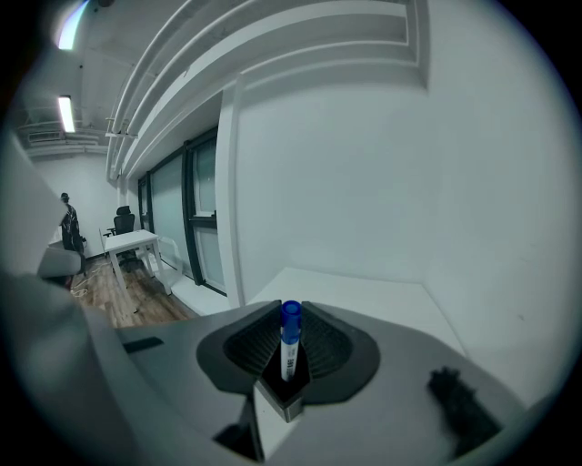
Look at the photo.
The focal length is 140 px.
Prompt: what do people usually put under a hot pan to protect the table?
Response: a trivet or heat mat

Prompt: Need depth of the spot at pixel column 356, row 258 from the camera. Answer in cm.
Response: 53.0

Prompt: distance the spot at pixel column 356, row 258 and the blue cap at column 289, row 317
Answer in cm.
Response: 50.7

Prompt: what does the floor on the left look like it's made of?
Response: wood or wood-look planks

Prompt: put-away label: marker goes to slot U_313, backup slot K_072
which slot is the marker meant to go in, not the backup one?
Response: the marker goes in slot U_313.

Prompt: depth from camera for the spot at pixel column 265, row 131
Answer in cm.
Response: 56.3

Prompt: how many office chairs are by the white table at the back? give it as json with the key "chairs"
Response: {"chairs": 1}

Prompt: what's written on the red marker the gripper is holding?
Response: the marker in the gripper isn't red, it's white with a blue cap.

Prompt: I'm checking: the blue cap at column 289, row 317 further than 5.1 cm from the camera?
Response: Yes

